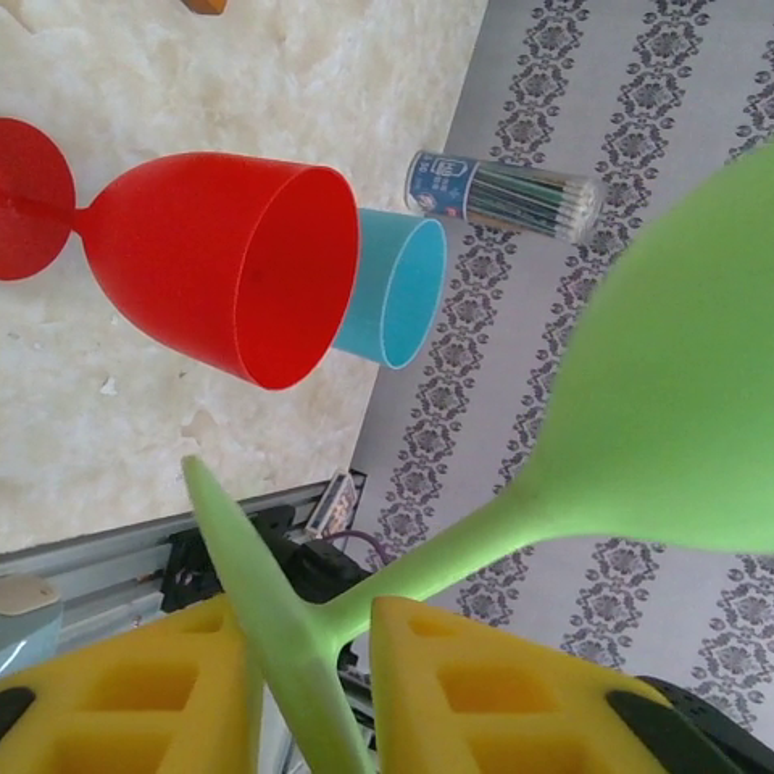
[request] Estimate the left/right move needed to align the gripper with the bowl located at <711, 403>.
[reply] right: 6 cm
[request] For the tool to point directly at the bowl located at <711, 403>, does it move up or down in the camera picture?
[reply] up
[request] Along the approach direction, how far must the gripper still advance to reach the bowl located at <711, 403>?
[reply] approx. 2 cm
